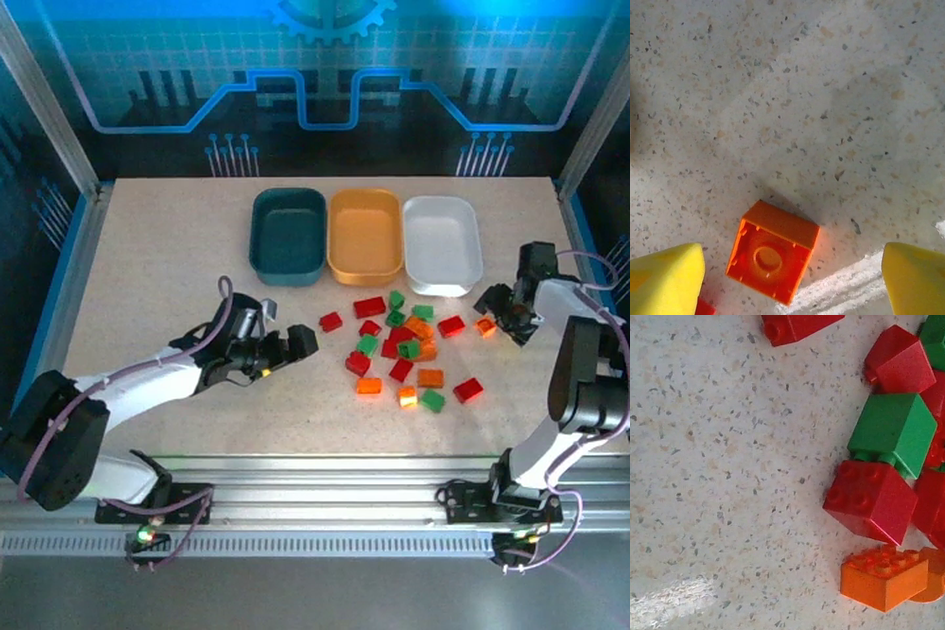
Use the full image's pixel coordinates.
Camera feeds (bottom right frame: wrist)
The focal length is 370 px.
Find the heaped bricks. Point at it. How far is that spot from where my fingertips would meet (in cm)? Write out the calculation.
Where the fingertips would meet: at (790, 604), depth: about 9.3 cm
Heaped bricks: at (899, 432), depth: about 19.5 cm
Forward = object depth - fingertip depth = 19.5 - 9.3 = 10.2 cm
Right of the fingertips: about 5.9 cm
Down from the fingertips: about -5.4 cm
Straight-line distance = sqrt(forward^2 + right^2 + down^2) = sqrt(10.2^2 + 5.9^2 + (-5.4)^2) = 13.0 cm
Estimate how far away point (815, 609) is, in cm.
20.9
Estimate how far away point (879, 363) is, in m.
0.21
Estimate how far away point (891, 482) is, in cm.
19.2
